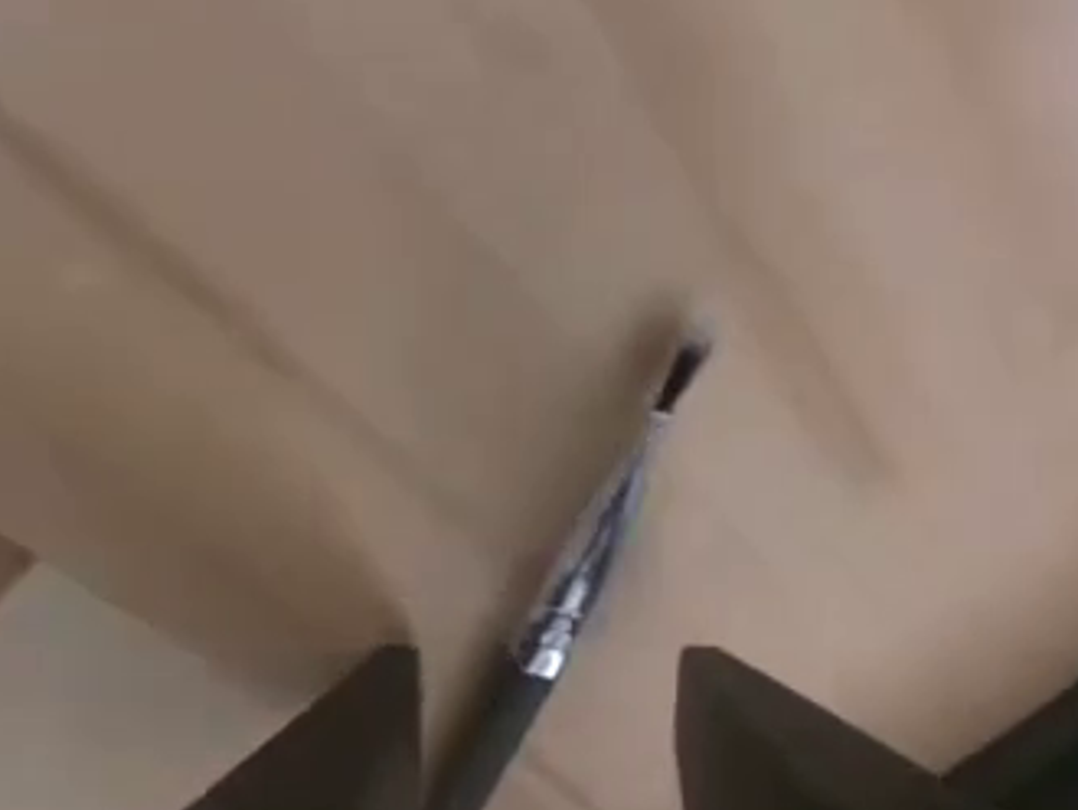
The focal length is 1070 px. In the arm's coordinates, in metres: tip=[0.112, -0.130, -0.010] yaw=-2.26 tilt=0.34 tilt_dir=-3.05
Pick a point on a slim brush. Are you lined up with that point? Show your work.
Slim brush: at (573, 586)
Where the gripper would land: (527, 622)
Gap right in the image ≈ 0.005 m
Gap up in the image ≈ 0.004 m
Image right, in the arm's axes = (cos(yaw), sin(yaw)) = (cos(-2.26), sin(-2.26)) = (-0.636, -0.772)
Image up, in the arm's axes = (-sin(yaw), cos(yaw)) = (0.772, -0.636)
Move = gap right × image right + gap up × image up = 0.005 × (-0.636, -0.772) + 0.004 × (0.772, -0.636) = (0.000, -0.006) m
Goal = tip + move = (0.112, -0.130) + (0.000, -0.006) = (0.112, -0.136) m
Length of the move = √(0.000² + (-0.006)²) = 0.006 m
Lined up (within 0.02 m)? 0.006 < 0.02, so yes
